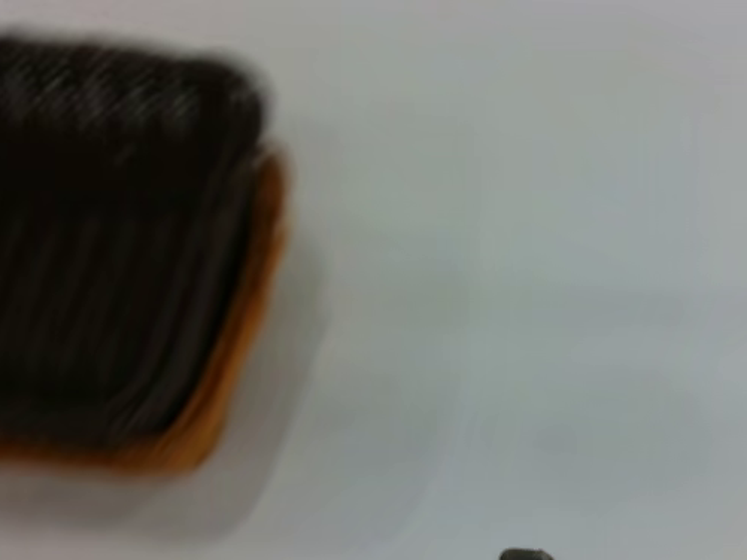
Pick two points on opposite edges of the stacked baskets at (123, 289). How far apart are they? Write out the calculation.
Actual size ≈ 21.7 cm
Opposite edges: (123, 48), (123, 472)
Size in the image = 472 - 48 = 424 px
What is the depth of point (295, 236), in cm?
56.5
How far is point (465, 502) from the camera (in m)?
0.484
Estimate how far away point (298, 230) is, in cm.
56.7
